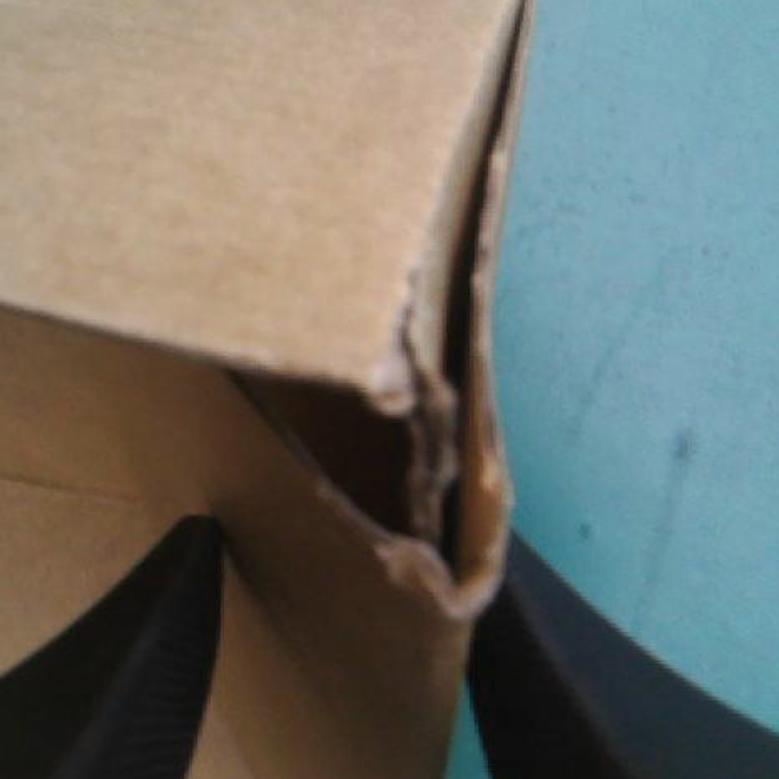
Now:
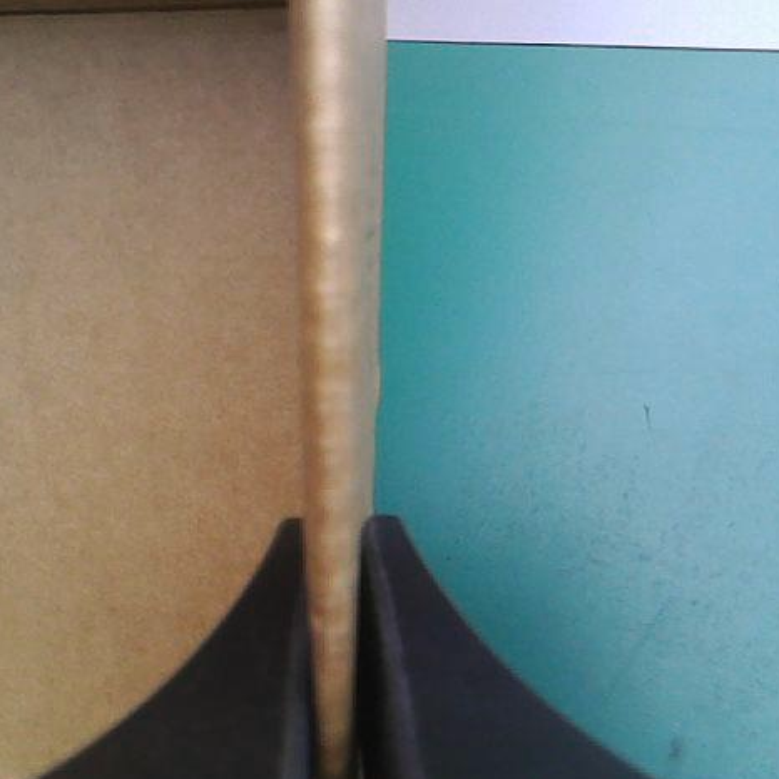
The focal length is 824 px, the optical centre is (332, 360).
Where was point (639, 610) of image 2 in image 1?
[634, 277]
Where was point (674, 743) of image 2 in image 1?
[679, 435]
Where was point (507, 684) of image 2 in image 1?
on the gripper
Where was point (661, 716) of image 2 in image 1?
[663, 409]
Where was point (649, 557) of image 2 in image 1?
[647, 203]
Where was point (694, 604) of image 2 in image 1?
[709, 259]
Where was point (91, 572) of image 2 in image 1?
out of view
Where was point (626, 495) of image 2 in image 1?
[614, 120]
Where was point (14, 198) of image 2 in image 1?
out of view
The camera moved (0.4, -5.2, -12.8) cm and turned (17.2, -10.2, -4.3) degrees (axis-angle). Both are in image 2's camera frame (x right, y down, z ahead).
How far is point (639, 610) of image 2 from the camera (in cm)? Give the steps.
Match in image 1: (634, 277)
Lens distortion: small
With the camera's turn undone = (634, 277) rotated by (-17.2, 10.2, 4.3) degrees = (820, 563)
Shift in x = 820 - 639 = 181 px
Pixels from centre = 820 - 332 = 488 px
Depth = (focal length · move right - pixels from centre · move ahead) / shift = (824 · 0.4 - 488 · (-12.8)) / 181 = (329.6 - (-6246.4)) / 181 = 6576 / 181 = 36.3 cm
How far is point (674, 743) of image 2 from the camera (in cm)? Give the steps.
Match in image 1: (679, 435)
Lens distortion: small
With the camera's turn undone = (679, 435) rotated by (-17.2, 10.2, 4.3) degrees = (892, 761)
Shift in x = 892 - 674 = 218 px
Pixels from centre = 892 - 332 = 560 px
Depth = (focal length · move right - pixels from centre · move ahead) / shift = (824 · 0.4 - 560 · (-12.8)) / 218 = (329.6 - (-7168)) / 218 = 7497.6 / 218 = 34.4 cm
